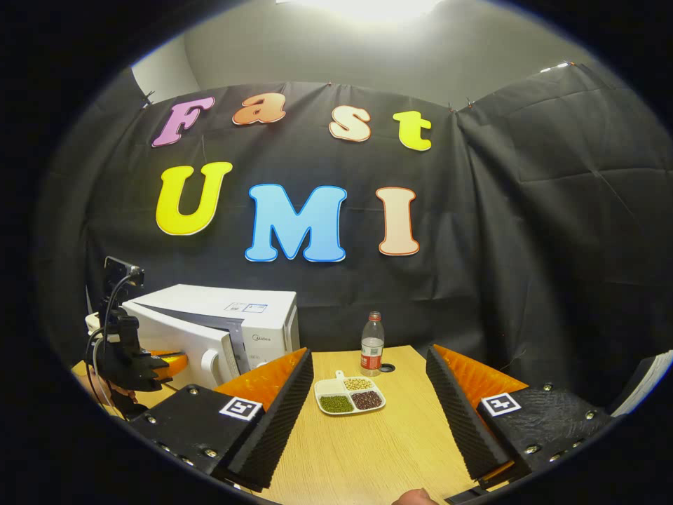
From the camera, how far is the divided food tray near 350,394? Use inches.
17 in.

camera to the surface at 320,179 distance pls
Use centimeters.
79 cm.

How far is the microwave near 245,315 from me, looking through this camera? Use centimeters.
42 cm.

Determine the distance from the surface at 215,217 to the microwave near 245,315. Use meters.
0.47 m.

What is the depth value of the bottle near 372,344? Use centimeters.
55 cm.

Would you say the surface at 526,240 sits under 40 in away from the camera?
Yep.

